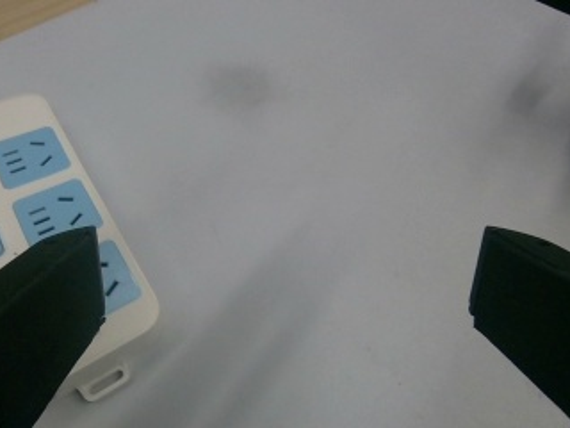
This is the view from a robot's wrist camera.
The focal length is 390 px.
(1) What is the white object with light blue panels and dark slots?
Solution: A power strip
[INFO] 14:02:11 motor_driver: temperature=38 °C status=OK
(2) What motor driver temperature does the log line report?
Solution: The log line reports a motor driver temperature of 38 °C.
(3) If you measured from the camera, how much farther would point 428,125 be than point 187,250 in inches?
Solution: Estimated 4 inches.
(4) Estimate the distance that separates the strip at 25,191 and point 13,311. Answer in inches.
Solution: About 6 inches.
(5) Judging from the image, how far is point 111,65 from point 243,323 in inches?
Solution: About 9 inches, straight-line.
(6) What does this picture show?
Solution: A white power strip with blue socket panels lies on a pale grey surface, with two dark gripper fingers at the left and right edges.
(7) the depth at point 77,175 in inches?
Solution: Estimated at 8 inches.
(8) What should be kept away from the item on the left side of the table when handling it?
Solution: Water and wet hands
